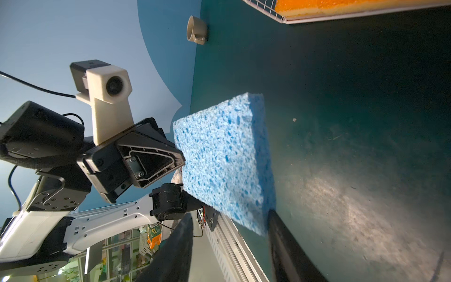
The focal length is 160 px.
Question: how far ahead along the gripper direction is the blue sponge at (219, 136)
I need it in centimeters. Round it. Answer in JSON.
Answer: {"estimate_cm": 4}

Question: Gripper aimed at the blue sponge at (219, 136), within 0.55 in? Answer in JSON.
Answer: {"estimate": false}

